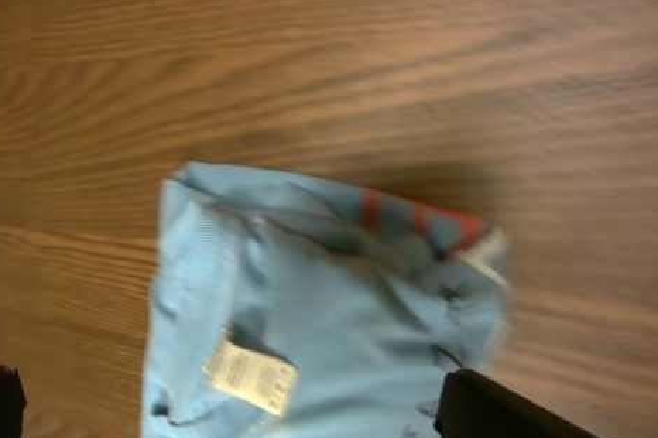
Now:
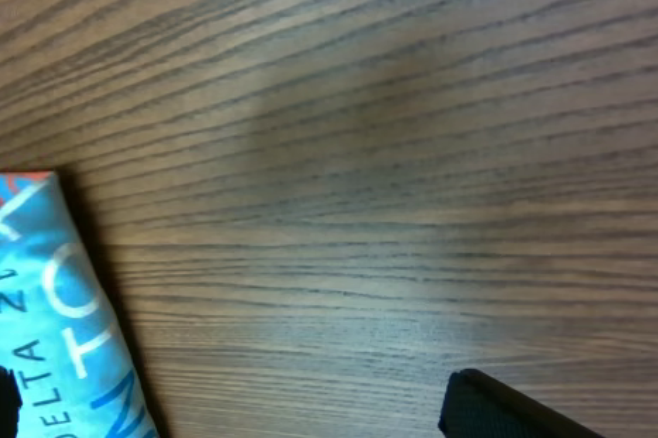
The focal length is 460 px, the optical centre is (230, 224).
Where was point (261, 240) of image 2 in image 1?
[612, 314]
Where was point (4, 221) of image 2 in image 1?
moved
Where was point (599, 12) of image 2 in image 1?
out of view
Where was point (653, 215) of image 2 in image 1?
out of view
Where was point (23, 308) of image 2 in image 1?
moved
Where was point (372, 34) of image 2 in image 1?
out of view
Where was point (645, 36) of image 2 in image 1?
out of view
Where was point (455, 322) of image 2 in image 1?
out of view
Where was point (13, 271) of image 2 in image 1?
moved
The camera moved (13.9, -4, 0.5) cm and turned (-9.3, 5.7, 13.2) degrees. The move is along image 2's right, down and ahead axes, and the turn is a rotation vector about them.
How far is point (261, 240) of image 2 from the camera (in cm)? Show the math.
Same point in image 1: (612, 314)
Lens distortion: small
Corrected for the turn = (612, 314) rotated by (9.3, -5.7, -13.2) degrees = (541, 158)
Parallax in x = 541 - 261 = 280 px
Pixels from centre = 541 - 230 = 311 px
Depth = (focal length × move right - pixels from centre × move ahead) / parallax = (460 × 13.9 - 311 × 0.5) / 280 = (6394 - 155.5) / 280 = 6238.5 / 280 = 22.3 cm
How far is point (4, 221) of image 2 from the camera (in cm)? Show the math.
Same point in image 1: it moved, so can't triangulate
Depth ≈ 21.1 cm
